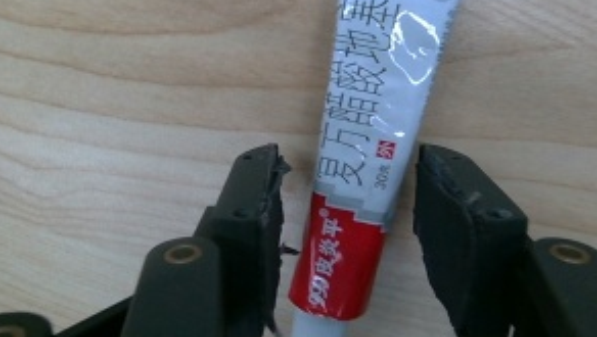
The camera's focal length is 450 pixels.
Range to the surface at <391, 295> (inches)? -> Approximately 5.0 inches.
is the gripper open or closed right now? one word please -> open
Depth comparison between the surface at <499, 239> and the red-and-white tube located at <371, 135>: which is farther? -> The red-and-white tube located at <371, 135>.
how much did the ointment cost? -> i can't tell the price from the photo.
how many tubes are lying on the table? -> there's just one tube.
